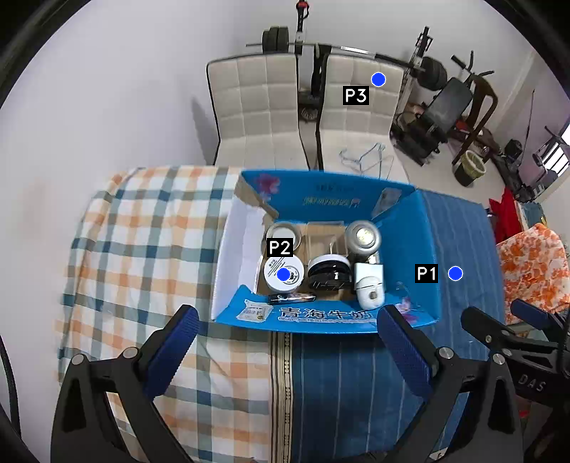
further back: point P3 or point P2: point P3
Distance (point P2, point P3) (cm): 97
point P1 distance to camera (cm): 40
